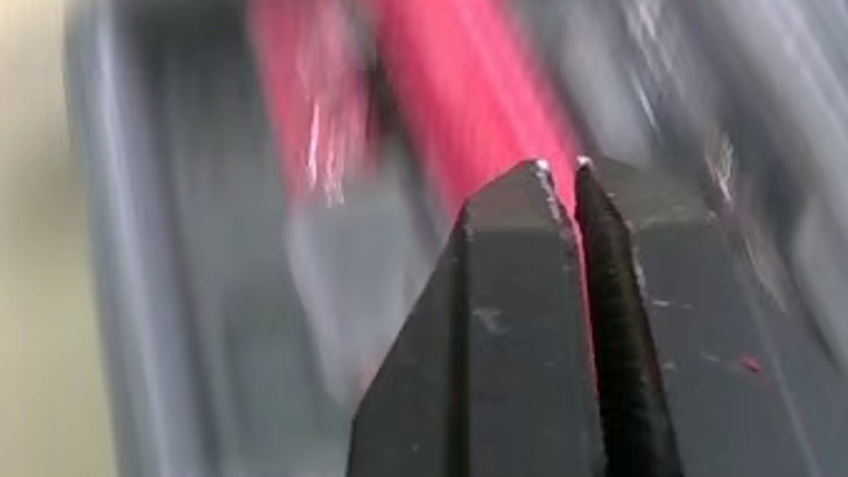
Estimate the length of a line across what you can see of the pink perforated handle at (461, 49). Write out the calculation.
Real size: about 2.4 cm
Edge pixels: (390, 80), (517, 26)
Apparent size = sqrt((517 - 390)^2 + (80 - 26)^2) = 138 px
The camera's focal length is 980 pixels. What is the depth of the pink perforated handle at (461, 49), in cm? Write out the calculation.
Distance = focal length * real size / apparent size = 980 * 2.4 / 138 = 17.0 cm
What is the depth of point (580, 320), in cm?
6.7
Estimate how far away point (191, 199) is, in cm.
17.8
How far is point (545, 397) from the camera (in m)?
0.061
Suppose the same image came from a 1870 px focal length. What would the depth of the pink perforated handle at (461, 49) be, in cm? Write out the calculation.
Distance = focal length * real size / apparent size = 1870 * 2.4 / 138 = 32.5 cm
